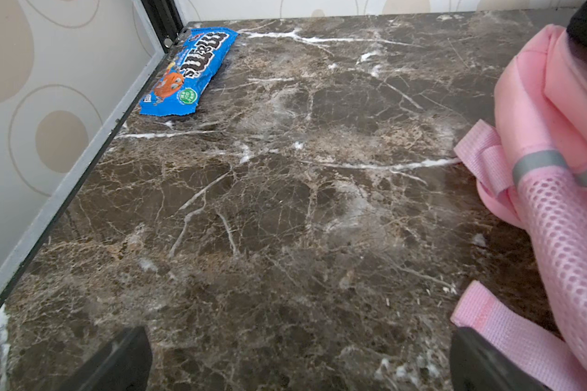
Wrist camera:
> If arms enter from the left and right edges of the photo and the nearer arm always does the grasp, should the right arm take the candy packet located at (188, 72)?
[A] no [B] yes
A
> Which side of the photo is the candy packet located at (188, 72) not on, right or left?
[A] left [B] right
B
